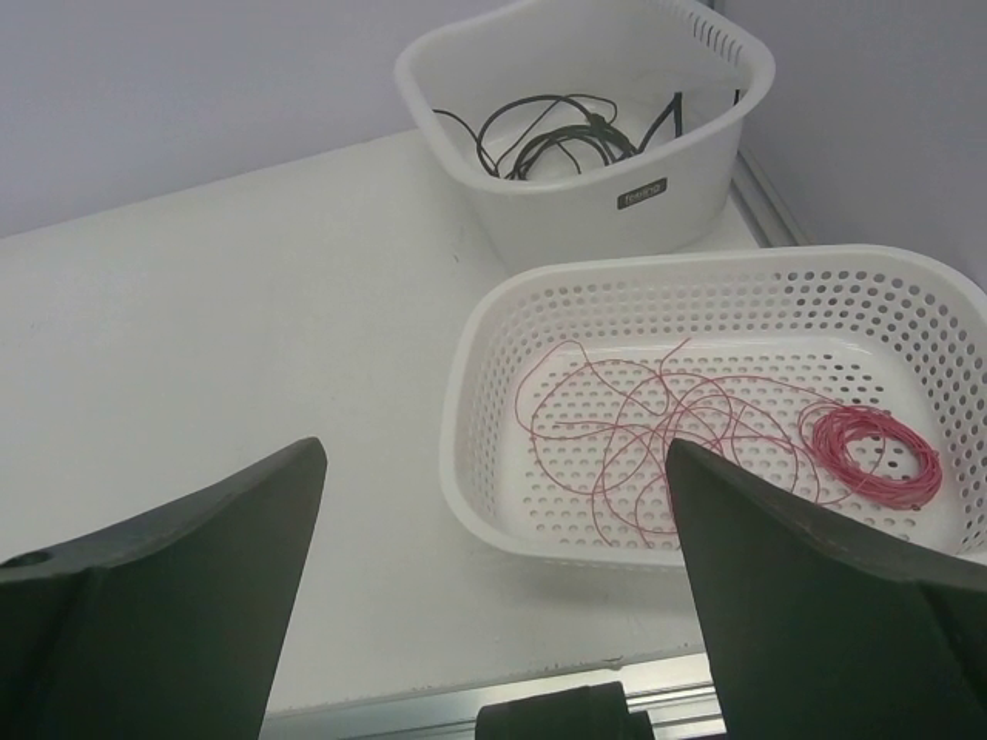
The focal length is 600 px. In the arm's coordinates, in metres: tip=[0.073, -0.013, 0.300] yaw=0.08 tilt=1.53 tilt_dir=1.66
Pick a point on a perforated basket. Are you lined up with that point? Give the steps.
Perforated basket: at (861, 324)
Where the gripper would land, going straight down: (589, 679)
Gap right in the picture ≈ 0.236 m
Gap up in the picture ≈ 0.236 m
Picture right, in the arm's axes = (cos(yaw), sin(yaw)) = (cos(0.08), sin(0.08)) = (0.997, 0.080)
Picture up, in the arm's axes = (-sin(yaw), cos(yaw)) = (-0.080, 0.997)
Move = gap right × picture right + gap up × picture up = 0.236 × (0.997, 0.080) + 0.236 × (-0.080, 0.997) = (0.216, 0.254) m
Target = tip + move = (0.073, -0.013) + (0.216, 0.254) = (0.289, 0.241) m
Length of the move = √(0.216² + 0.254²) = 0.333 m
Lined up (within 0.02 m)? 0.333 ≥ 0.02, so no
